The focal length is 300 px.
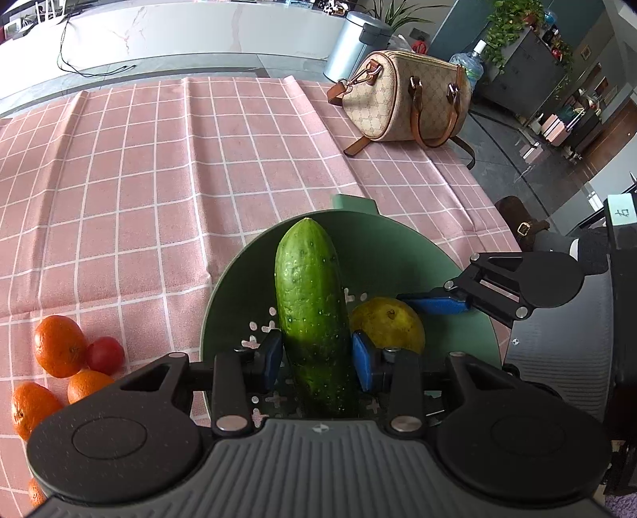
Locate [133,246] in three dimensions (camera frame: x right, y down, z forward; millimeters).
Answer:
(-150, -15, 205)

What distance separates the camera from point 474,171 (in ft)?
4.32

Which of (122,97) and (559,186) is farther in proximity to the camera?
(559,186)

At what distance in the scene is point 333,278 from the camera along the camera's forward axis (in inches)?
5.66

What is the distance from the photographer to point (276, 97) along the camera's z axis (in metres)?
0.37

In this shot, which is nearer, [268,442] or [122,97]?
[268,442]

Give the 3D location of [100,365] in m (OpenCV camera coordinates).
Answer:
(-0.139, 0.063, 0.142)

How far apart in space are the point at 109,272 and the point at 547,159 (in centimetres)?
348.4

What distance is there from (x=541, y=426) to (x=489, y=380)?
0.03m

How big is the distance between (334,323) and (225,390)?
75mm

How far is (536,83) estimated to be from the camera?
6.111 ft

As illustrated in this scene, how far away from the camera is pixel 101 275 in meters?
0.18

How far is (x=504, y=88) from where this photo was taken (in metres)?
1.90

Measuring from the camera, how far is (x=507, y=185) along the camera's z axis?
1422mm

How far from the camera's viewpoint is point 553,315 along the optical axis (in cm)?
11.4

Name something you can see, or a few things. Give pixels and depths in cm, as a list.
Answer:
- green colander (382,247): 20.7 cm
- cucumber (313,315): 13.8 cm
- cloth (139,179): 23.7 cm
- tomato (106,356): 14.6 cm

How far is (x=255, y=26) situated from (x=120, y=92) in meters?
1.23

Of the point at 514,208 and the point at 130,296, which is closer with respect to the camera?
the point at 130,296
